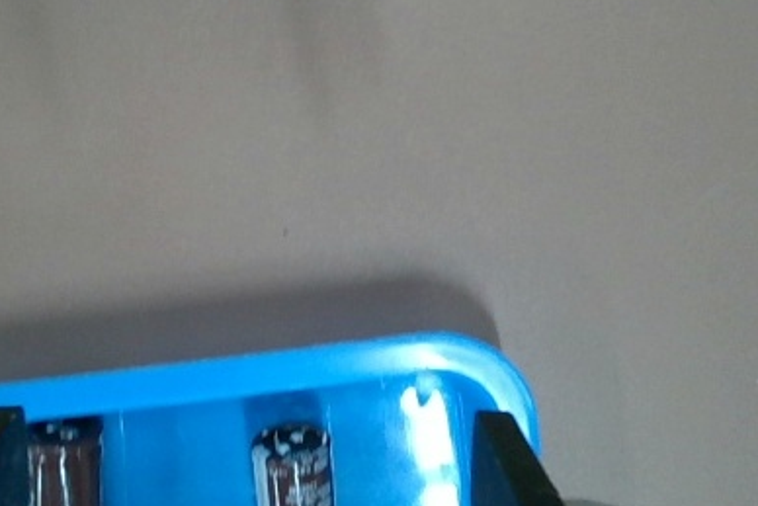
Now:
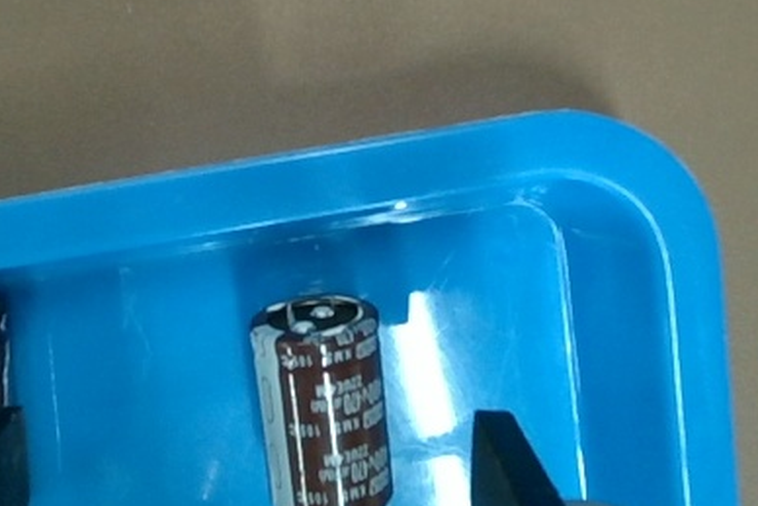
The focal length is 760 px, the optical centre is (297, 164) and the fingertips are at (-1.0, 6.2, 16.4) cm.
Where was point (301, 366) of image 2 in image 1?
[281, 475]
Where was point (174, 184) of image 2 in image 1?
[206, 367]
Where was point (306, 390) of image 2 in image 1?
[284, 489]
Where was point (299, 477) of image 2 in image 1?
out of view
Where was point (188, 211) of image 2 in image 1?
[214, 382]
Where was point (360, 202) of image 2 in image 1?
[321, 381]
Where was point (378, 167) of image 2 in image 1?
[331, 361]
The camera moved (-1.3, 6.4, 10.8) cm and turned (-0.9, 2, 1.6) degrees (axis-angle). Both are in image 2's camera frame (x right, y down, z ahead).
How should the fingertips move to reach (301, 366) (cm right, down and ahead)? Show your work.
Same point in image 1: (281, 475)
Lens distortion: small
Corrected for the turn = (281, 475) rotated by (0.9, -2, -1.6) degrees = (263, 462)
Shift in y = 462 - 366 = 96 px
Pixels from centre = 462 - 164 = 298 px
Depth = (focal length * move down - pixels from centre * move ahead) / shift = (760 * 6.4 - 298 * 10.8) / 96 = (4864 - 3218.4) / 96 = 1645.6 / 96 = 17.1 cm
Right of the camera = (x - centre x) * depth / focal length = (301 - 297) * 17.1 / 760 = 0.1 cm
Down from the camera = (y - centre y) * depth / focal length = (366 - 164) * 17.1 / 760 = 4.5 cm
Offset = (right, down, depth) - fingertips = (0.1, 4.5, 17.1) - (-1.0, 6.2, 16.4) = (1.1, -1.7, 0.7) cm
If I closed now, would that point be between the fingertips? maybe
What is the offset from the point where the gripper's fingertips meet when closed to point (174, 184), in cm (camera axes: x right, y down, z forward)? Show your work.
Same point in image 1: (206, 367)
Lens distortion: small
Corrected for the turn = (206, 367) rotated by (0.9, -2, -1.6) degrees = (185, 358)
Shift in y = 358 - 184 = 174 px
Pixels from centre = 358 - 164 = 194 px
Depth = (focal length * move down - pixels from centre * move ahead) / shift = (760 * 6.4 - 194 * 10.8) / 174 = (4864 - 2095.2) / 174 = 2768.8 / 174 = 15.9 cm
Right of the camera = (x - centre x) * depth / focal length = (174 - 297) * 15.9 / 760 = -2.6 cm
Down from the camera = (y - centre y) * depth / focal length = (184 - 164) * 15.9 / 760 = 0.4 cm
Offset = (right, down, depth) - fingertips = (-2.6, 0.4, 15.9) - (-1.0, 6.2, 16.4) = (-1.6, -5.8, -0.5) cm
If I closed now, would that point be between the fingertips? no
